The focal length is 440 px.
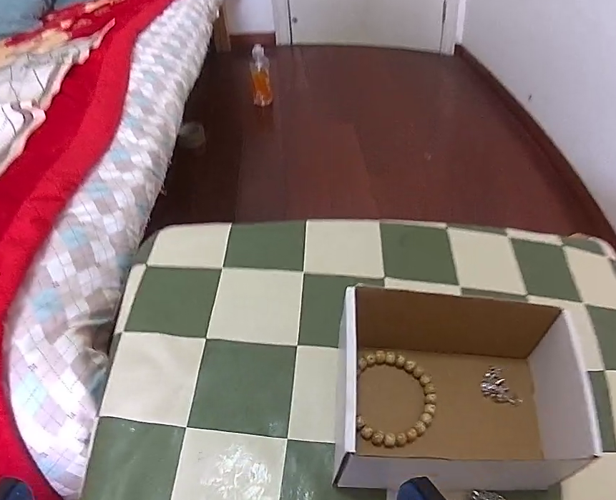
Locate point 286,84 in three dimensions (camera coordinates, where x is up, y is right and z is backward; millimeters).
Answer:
(684, -58, -1714)

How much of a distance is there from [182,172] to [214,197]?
16.9 centimetres

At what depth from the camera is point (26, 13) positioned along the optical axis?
118.1 cm

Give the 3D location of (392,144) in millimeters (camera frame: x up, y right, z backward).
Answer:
(348, 282, -1395)

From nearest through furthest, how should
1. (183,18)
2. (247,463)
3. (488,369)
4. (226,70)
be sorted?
(247,463), (488,369), (183,18), (226,70)

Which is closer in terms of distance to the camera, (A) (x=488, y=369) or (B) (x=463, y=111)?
(A) (x=488, y=369)

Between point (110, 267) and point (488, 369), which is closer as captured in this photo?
point (488, 369)

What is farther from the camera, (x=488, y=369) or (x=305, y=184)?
(x=305, y=184)

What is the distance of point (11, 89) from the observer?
26.21 inches

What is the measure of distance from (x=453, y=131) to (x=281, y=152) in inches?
25.43

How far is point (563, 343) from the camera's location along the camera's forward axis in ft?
0.945

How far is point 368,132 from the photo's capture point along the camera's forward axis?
1443 millimetres

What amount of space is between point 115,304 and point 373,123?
4.149 ft

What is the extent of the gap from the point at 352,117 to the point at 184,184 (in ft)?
2.152

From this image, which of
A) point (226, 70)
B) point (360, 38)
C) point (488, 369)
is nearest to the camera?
point (488, 369)

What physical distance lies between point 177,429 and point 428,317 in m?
0.202

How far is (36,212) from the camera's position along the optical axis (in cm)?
38.8

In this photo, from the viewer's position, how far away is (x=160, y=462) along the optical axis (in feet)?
0.873

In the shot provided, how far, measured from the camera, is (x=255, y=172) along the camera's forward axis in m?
1.256

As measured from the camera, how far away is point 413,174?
50.60 inches

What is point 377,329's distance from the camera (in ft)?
1.064

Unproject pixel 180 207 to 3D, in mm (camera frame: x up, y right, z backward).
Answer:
(121, -333, -1139)

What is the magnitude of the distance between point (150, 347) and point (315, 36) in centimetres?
210.5
